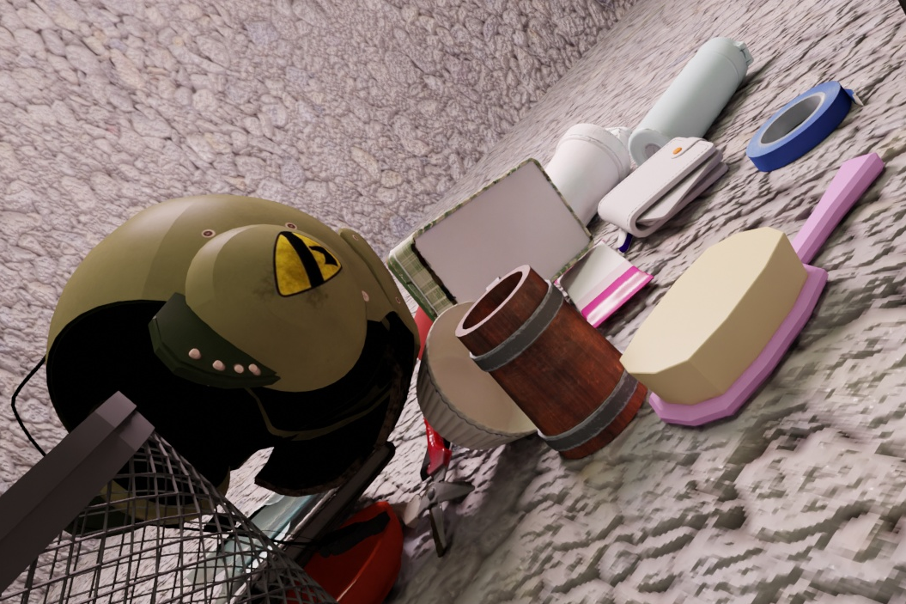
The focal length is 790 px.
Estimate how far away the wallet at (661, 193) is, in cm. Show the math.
Edges: (615, 225), (713, 143)
Physical size across the line of sight: about 12.2 cm
Apparent size = sqrt((713 - 615)^2 + (225 - 143)^2) = 128 px
Distance = focal length * physical size / apparent size = 790 * 12.2 / 128 = 75.3 cm
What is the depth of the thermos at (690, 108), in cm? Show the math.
Edges: (737, 40), (638, 165)
Physical size across the line of sight: about 18.2 cm
Apparent size = sqrt((737 - 638)^2 + (165 - 40)^2) = 159 px
Distance = focal length * physical size / apparent size = 790 * 18.2 / 159 = 90.4 cm
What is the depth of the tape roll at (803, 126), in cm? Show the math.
Edges: (752, 162), (850, 89)
Physical size across the line of sight: about 10.3 cm
Apparent size = sqrt((850 - 752)^2 + (162 - 89)^2) = 122 px
Distance = focal length * physical size / apparent size = 790 * 10.3 / 122 = 66.7 cm
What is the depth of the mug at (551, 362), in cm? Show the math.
Edges: (486, 290), (617, 436)
Physical size across the line of sight: about 13.4 cm
Apparent size = sqrt((617 - 486)^2 + (436 - 290)^2) = 196 px
Distance = focal length * physical size / apparent size = 790 * 13.4 / 196 = 54.0 cm
